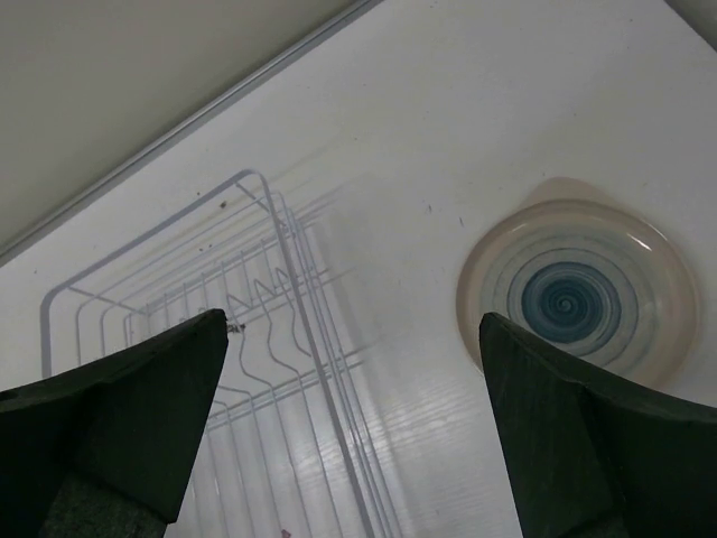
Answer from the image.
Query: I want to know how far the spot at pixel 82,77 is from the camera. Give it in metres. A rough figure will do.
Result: 0.56 metres
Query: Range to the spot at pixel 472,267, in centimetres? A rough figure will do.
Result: 42 centimetres
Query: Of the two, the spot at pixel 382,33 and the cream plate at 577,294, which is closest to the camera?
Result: the cream plate at 577,294
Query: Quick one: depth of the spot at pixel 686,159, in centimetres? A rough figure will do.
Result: 38 centimetres
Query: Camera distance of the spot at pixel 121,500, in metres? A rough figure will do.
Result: 0.09 metres
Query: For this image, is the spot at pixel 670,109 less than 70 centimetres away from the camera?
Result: yes
